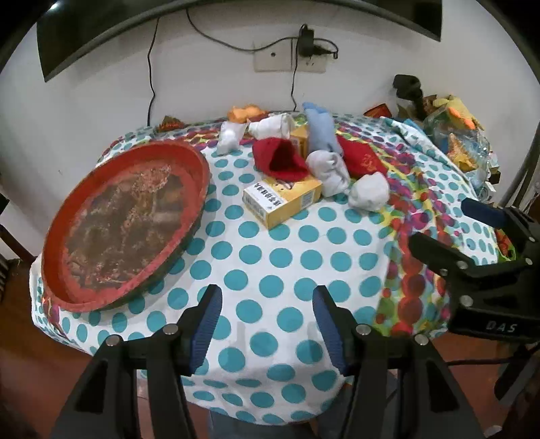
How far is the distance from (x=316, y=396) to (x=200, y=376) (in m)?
0.104

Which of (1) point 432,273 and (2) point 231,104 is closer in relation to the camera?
(1) point 432,273

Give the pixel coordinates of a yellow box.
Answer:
[282,199]

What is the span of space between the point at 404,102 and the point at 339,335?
0.675 m

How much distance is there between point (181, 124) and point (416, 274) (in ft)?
1.865

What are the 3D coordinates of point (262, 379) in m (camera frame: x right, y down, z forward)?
(-0.004, 0.126, 0.146)

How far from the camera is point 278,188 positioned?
0.243 metres

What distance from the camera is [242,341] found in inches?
6.61

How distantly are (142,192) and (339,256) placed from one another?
12.30 inches

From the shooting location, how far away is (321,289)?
0.107 meters

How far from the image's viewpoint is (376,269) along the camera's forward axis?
0.195 metres

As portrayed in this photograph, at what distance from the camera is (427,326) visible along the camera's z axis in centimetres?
15.8

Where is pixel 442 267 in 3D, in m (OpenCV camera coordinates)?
(0.110, 0.022, 0.093)

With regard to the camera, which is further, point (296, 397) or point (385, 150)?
point (385, 150)

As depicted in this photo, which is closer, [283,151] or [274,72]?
[283,151]

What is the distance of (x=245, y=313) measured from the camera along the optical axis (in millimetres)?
184

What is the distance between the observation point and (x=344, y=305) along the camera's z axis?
0.184 meters

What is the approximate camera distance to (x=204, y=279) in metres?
0.207

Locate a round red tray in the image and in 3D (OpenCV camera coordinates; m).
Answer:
[125, 220], at (-0.215, -0.020, 0.262)
